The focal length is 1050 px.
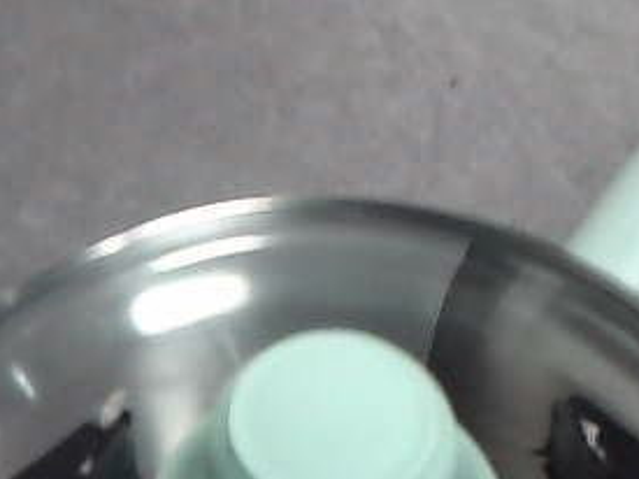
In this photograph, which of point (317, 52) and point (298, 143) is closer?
point (298, 143)

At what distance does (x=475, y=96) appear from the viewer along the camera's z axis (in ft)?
1.528

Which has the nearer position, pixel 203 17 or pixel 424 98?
pixel 424 98

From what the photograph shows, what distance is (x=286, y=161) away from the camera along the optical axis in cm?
43.5

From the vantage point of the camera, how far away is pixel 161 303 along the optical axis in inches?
8.32

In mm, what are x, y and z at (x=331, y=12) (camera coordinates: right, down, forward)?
(6, -111, 509)

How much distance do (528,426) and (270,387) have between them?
0.313 feet

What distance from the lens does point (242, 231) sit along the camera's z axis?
21.4cm

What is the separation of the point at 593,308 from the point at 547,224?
21.2 cm

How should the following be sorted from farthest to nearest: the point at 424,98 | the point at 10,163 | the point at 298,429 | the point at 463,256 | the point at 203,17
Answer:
the point at 203,17, the point at 424,98, the point at 10,163, the point at 463,256, the point at 298,429

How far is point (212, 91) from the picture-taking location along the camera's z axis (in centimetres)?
46.7

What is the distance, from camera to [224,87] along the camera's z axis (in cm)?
46.9

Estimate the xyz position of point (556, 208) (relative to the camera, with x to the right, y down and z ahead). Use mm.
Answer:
(94, -13, 418)

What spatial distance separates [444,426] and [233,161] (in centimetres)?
31.1

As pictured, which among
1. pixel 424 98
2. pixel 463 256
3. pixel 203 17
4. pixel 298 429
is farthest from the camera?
pixel 203 17

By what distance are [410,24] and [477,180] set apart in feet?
0.367

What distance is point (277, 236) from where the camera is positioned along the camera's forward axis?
8.49 inches

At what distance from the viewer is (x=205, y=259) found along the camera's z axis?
0.213 m

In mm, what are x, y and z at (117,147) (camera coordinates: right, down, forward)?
(-84, -38, 440)

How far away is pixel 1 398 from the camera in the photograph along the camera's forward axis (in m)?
0.195

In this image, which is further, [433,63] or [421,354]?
[433,63]

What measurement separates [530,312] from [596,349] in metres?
0.014

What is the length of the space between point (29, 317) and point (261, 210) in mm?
50
